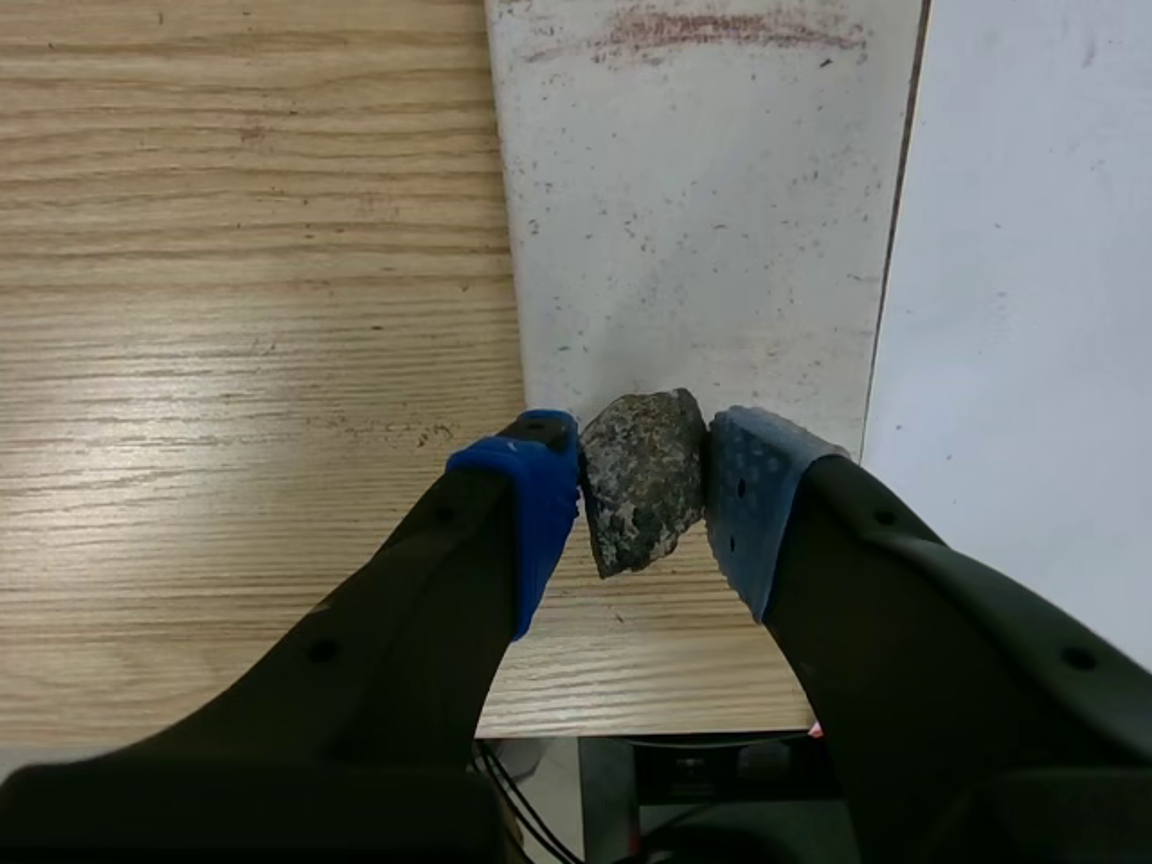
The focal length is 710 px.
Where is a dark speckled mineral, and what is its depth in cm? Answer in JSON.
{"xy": [641, 450], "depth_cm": 12.7}
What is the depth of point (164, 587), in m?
0.159
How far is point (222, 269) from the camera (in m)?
0.126
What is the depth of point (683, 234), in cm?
11.1
